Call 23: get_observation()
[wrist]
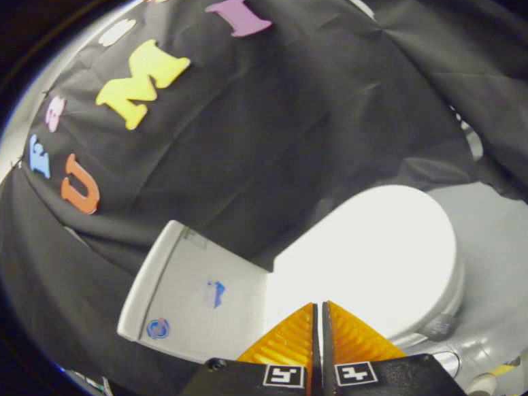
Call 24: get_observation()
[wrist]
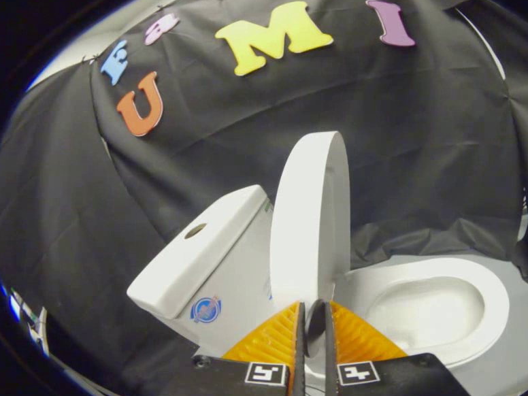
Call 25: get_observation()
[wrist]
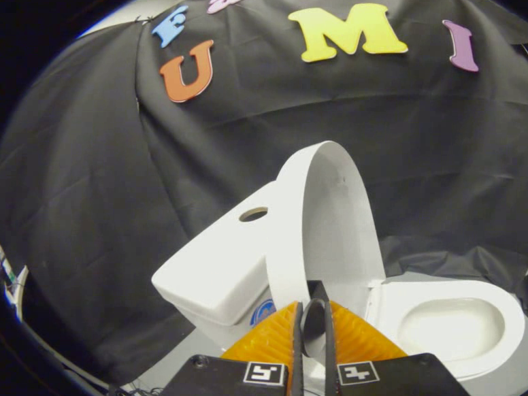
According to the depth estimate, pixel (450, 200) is 738 millimeters from the camera.
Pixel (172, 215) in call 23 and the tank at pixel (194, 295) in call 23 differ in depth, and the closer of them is the tank at pixel (194, 295) in call 23.
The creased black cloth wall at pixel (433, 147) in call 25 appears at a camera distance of 679 millimeters.
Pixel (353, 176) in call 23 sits 1005 millimeters from the camera.
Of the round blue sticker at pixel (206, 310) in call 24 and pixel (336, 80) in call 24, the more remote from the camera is pixel (336, 80) in call 24.
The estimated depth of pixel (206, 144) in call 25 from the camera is 980 millimeters.
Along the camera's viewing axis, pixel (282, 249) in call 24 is 142 millimeters out.
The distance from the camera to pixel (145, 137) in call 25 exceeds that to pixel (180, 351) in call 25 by 248 millimeters.
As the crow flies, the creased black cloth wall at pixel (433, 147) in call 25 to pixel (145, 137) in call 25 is 1373 millimeters.
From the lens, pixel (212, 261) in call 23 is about 528 millimeters away.
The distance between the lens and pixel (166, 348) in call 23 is 272 millimeters.
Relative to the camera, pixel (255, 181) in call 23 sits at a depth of 1010 millimeters.
